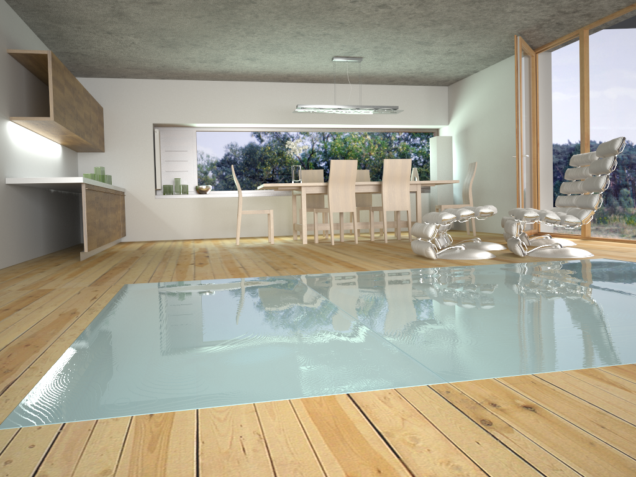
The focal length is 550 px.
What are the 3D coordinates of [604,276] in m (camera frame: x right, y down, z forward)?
(1.77, 0.34, 3.39)

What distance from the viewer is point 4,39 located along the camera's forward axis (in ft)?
16.5

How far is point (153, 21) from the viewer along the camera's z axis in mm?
5766

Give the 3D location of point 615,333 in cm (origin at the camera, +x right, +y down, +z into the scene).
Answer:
(107, 40, 198)

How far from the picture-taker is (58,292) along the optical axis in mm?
3326

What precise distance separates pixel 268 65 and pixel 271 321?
6.00 m

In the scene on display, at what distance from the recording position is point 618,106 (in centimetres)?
588

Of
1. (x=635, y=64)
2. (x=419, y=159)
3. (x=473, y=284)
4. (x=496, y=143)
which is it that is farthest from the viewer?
(x=419, y=159)

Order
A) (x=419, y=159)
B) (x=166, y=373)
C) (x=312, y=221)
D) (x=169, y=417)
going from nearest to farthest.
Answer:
1. (x=169, y=417)
2. (x=166, y=373)
3. (x=312, y=221)
4. (x=419, y=159)

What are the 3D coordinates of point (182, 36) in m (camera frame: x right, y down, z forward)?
(-1.55, -2.12, 6.29)

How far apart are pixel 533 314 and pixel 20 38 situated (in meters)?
5.54

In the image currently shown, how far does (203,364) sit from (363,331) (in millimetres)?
661

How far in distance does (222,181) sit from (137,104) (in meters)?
1.76

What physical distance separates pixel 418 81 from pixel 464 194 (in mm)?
2296

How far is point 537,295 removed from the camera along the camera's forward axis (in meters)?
2.78

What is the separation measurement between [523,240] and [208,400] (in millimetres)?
4842

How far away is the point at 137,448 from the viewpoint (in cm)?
113

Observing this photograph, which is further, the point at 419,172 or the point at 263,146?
the point at 419,172

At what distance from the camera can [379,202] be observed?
919cm

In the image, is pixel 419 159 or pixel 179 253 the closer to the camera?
pixel 179 253

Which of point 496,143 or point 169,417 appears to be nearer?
point 169,417

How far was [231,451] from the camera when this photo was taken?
1.11m

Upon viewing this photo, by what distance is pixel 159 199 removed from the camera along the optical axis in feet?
27.6
